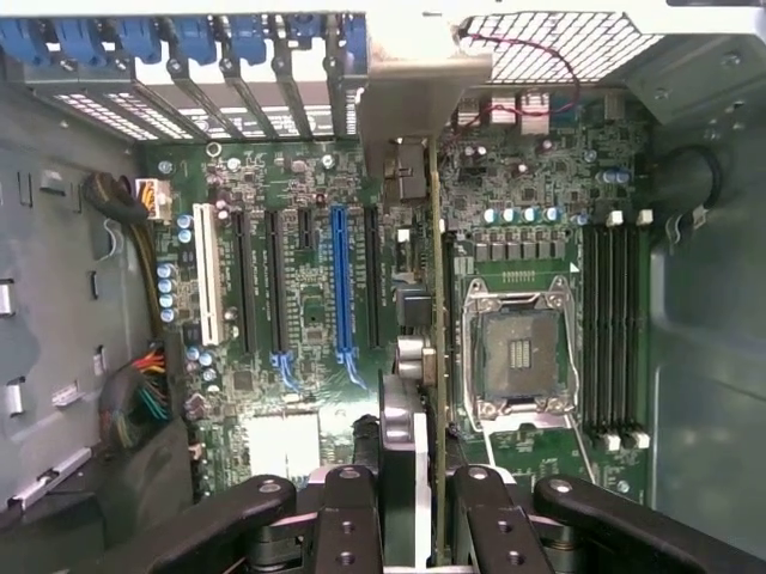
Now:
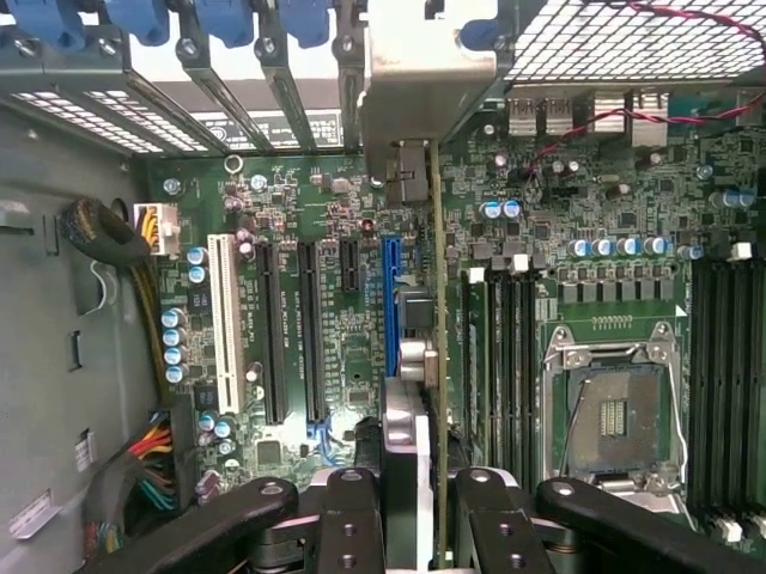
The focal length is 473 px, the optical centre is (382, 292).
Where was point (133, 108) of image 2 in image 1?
[136, 105]
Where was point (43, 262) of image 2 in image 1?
[70, 217]
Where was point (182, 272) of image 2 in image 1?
[173, 234]
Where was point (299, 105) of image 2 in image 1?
[256, 103]
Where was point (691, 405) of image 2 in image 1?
[583, 344]
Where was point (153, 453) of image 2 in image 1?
[151, 371]
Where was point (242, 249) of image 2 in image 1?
[220, 216]
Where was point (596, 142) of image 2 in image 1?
[503, 132]
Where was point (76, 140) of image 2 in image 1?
[92, 129]
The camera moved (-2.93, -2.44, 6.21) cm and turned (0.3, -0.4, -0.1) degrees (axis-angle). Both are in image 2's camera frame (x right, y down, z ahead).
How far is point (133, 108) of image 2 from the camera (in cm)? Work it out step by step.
Same point in image 1: (136, 105)
Lens distortion: small
Corrected for the turn = (136, 105) rotated by (-0.3, 0.4, 0.1) degrees = (141, 108)
Parallax in x = 141 - 133 = 8 px, too small to triangulate
Depth by eye ~ 15.1 cm
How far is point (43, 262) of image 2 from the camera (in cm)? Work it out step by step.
Same point in image 1: (70, 217)
Lens distortion: small
Corrected for the turn = (70, 217) rotated by (-0.3, 0.4, 0.1) degrees = (75, 219)
Parallax in y = 219 - 262 = -43 px
Pixels from centre = 219 - 292 = -73 px
Depth = (focal length * move down - pixels from centre * move ahead) / parallax = (473 * (-2.44) - (-73) * 6.21) / (-43) = (-1154.12 - (-453.33)) / (-43) = -700.79 / (-43) = 16.3 cm
